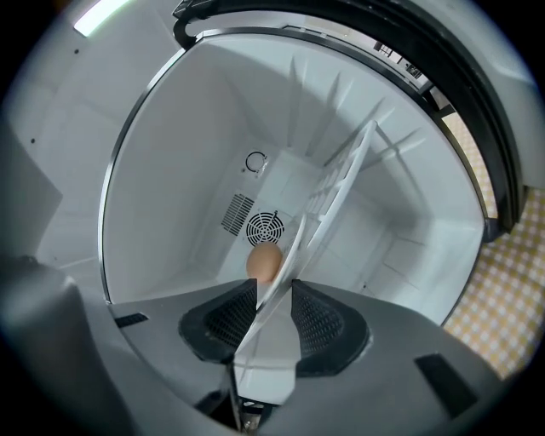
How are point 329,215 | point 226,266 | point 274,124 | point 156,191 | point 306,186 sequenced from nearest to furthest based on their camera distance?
point 329,215 → point 156,191 → point 274,124 → point 306,186 → point 226,266

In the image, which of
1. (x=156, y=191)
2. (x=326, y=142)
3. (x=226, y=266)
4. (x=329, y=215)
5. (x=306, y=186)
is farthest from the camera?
(x=226, y=266)

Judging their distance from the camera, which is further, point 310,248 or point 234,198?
point 234,198

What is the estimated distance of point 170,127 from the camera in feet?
0.338

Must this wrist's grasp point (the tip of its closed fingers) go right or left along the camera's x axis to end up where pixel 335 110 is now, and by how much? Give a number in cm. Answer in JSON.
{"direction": "right", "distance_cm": 6.9}

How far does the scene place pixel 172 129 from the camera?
0.107 m

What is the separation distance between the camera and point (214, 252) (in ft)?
0.936

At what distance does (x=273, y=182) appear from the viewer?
26.3cm

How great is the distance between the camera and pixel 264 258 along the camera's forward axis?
0.141 meters

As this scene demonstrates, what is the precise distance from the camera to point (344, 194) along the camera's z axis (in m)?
0.094

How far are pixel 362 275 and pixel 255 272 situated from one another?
26.1 centimetres

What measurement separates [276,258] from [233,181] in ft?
0.656

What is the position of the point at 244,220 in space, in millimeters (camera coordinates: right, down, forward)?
(-62, 4, 274)

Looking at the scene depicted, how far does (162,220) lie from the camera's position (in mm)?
157

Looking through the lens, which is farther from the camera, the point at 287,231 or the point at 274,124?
the point at 287,231

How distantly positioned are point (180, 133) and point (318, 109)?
0.526 feet

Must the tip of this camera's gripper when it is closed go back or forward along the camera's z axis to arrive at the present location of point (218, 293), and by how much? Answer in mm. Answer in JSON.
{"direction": "back", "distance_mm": 31}

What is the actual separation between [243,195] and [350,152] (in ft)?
0.702

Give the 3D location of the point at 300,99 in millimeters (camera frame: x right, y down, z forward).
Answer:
(28, -127, 107)

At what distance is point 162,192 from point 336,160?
24.5cm

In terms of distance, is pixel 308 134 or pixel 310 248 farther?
pixel 308 134

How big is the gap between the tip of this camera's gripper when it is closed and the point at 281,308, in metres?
0.238

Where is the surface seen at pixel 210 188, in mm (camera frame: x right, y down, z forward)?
(-126, -59, 240)

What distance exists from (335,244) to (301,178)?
160 millimetres

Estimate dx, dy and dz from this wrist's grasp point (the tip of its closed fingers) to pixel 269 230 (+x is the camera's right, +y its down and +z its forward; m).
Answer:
(-0.001, -0.028, 0.155)

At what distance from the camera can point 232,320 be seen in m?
0.069

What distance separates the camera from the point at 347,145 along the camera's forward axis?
0.457ft
